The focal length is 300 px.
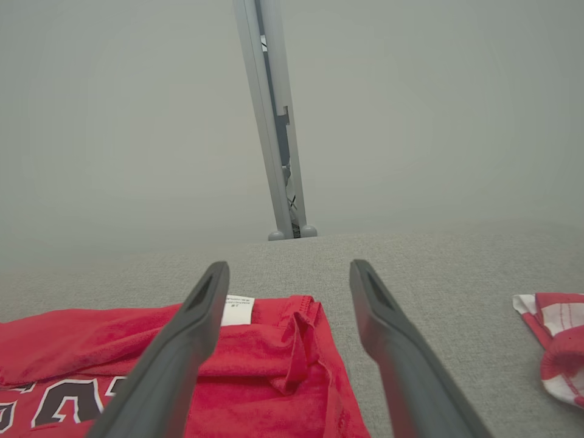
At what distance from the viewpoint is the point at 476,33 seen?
0.538m

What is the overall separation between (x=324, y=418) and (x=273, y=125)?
560 mm

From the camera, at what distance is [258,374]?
0.604 ft

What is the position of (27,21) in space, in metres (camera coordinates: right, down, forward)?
(-0.499, -0.373, 0.554)

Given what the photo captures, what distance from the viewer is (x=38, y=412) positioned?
0.606 ft

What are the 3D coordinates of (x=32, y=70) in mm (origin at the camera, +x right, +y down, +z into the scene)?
(-515, -295, 586)

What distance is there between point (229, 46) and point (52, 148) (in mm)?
445

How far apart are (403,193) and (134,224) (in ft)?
2.043

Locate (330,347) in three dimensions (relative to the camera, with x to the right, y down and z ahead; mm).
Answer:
(27, 90, 206)

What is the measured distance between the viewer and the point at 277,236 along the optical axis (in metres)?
0.708

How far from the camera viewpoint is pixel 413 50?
55.7 cm

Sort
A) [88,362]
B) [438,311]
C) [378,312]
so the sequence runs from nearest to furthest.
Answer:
[378,312] < [88,362] < [438,311]

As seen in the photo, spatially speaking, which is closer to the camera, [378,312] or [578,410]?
[378,312]

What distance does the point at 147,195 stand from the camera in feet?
2.228

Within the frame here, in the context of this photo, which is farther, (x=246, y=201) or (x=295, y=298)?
(x=246, y=201)

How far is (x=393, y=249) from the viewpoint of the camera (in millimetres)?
340

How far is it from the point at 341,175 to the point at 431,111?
0.672 feet

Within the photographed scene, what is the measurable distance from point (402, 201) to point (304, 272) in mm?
430

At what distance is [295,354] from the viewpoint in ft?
0.590

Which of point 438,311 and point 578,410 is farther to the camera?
point 438,311

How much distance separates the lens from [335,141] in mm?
630

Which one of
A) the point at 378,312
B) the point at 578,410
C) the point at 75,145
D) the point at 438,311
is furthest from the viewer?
the point at 75,145

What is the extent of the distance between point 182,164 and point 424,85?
506 mm
